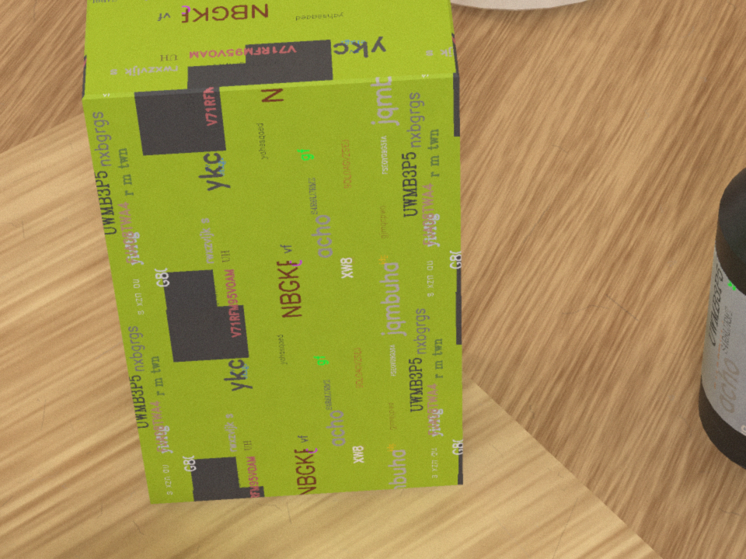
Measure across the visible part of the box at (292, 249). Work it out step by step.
Physical size ≈ 9.5 cm
Endpoints: (107, 252), (460, 248)
Apparent size = sqrt((460 - 107)^2 + (252 - 248)^2) = 353 px
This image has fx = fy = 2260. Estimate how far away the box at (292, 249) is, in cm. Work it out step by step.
Distance from the camera = focal length * physical size / apparent size = 2260 * 9.5 / 353 = 60.8 cm
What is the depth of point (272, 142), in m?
0.579
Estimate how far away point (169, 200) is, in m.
0.592
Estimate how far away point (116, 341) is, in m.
0.731
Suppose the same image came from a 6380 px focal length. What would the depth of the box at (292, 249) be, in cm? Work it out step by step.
Distance from the camera = focal length * physical size / apparent size = 6380 * 9.5 / 353 = 171.7 cm
